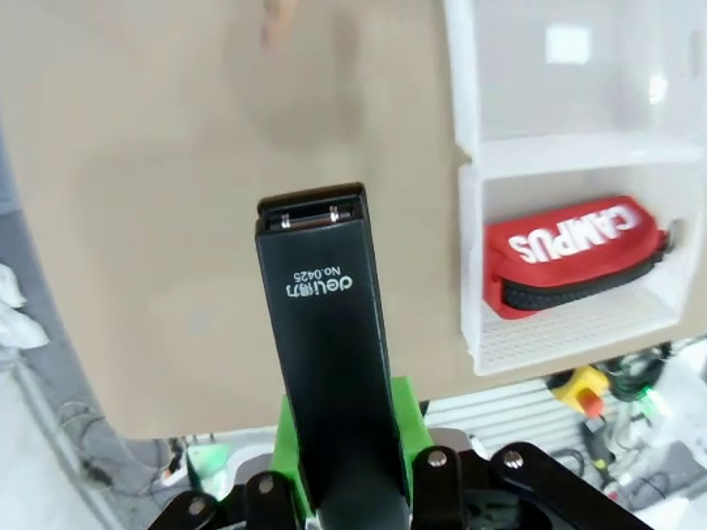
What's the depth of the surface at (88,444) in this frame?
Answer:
About 163.1 cm
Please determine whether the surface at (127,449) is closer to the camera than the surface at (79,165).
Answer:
No
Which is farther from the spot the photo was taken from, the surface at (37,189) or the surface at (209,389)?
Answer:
The surface at (209,389)
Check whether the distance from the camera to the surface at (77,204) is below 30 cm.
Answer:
No
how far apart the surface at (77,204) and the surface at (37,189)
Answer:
About 4.8 cm
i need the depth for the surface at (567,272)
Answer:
About 42.3 cm
